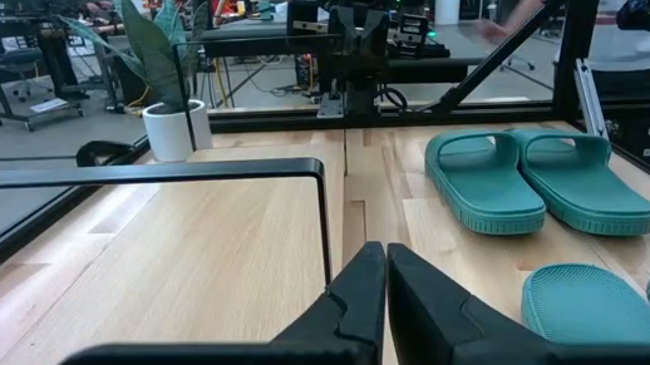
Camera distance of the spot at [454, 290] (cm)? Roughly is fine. About 7 centimeters.
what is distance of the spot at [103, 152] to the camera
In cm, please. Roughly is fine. About 55 centimeters.
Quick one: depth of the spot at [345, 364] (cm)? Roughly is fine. About 4 centimeters.
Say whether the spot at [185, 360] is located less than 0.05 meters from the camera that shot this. Yes.
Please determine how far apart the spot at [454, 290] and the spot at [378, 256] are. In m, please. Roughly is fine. About 0.02 meters.
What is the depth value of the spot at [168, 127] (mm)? About 573 millimeters.
